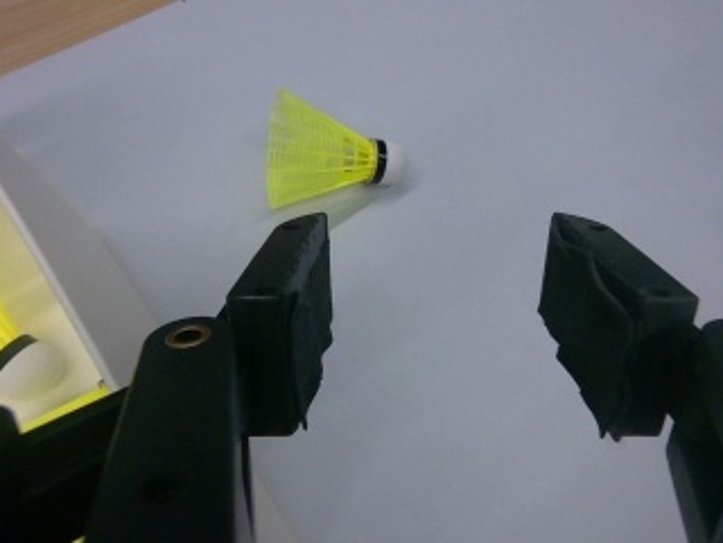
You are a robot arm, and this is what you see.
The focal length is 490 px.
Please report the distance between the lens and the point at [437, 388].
Roughly 26.1 centimeters.
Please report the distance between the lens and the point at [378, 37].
Roughly 34.9 centimeters.
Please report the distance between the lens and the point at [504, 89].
Roughly 33.7 centimeters.
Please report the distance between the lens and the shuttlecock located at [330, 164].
Roughly 27.0 centimeters.
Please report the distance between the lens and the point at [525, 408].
Roughly 25.9 centimeters.
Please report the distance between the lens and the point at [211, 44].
Roughly 34.0 centimeters.
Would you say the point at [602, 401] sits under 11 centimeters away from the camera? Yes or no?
Yes.
